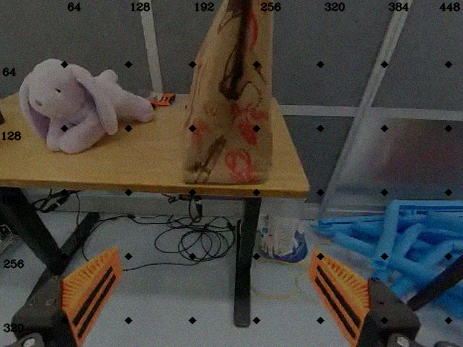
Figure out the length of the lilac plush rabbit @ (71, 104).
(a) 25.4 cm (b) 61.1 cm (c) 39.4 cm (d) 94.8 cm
(a) 25.4 cm
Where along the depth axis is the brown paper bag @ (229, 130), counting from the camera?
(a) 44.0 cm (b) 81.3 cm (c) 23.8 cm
(a) 44.0 cm
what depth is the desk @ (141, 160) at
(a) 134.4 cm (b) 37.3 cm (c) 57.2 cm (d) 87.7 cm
(c) 57.2 cm
